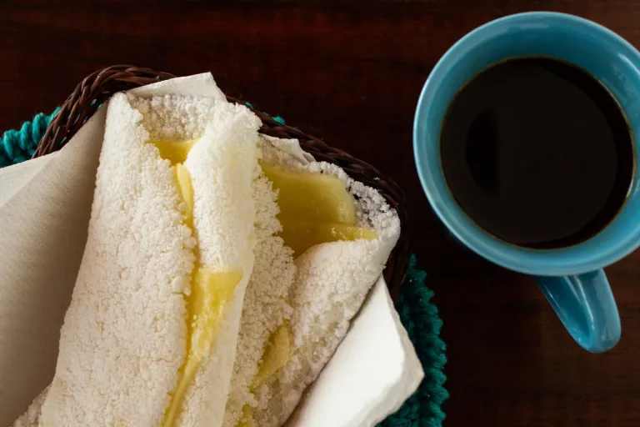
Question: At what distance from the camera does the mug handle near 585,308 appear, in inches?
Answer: 13.3 in

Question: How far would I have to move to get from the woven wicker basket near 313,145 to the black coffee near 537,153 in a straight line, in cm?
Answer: 8.7 cm

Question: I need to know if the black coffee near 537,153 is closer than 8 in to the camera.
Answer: no

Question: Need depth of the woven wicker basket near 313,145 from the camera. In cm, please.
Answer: 36.9 cm

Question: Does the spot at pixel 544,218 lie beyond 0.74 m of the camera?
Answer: no

